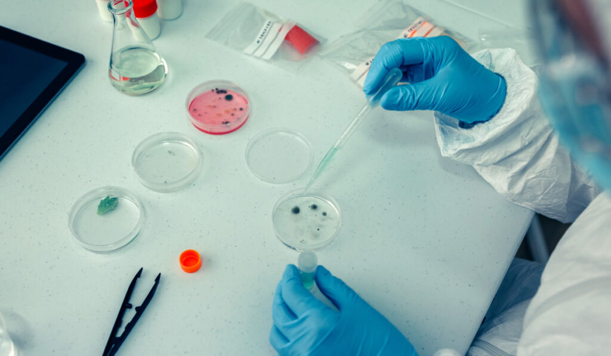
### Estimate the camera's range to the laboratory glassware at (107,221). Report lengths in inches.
Close to 25.1 in.

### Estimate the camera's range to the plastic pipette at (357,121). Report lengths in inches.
Close to 27.1 in.

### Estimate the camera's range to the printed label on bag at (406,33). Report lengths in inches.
Close to 31.1 in.

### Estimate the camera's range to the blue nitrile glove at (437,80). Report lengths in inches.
Close to 25.7 in.

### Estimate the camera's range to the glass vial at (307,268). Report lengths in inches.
Close to 22.8 in.

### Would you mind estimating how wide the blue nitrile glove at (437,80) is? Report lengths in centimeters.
About 8.4 cm.

